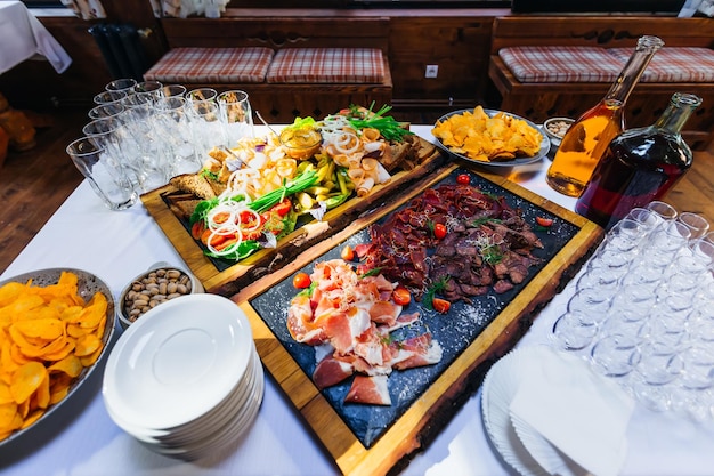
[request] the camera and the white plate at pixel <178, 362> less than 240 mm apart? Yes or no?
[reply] No
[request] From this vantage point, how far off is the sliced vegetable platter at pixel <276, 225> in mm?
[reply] 737 mm
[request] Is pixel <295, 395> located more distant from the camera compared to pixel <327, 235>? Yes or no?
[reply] No
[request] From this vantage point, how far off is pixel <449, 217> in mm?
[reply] 777 mm
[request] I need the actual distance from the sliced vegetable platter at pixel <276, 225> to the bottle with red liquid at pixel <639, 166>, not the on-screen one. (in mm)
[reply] 574 mm
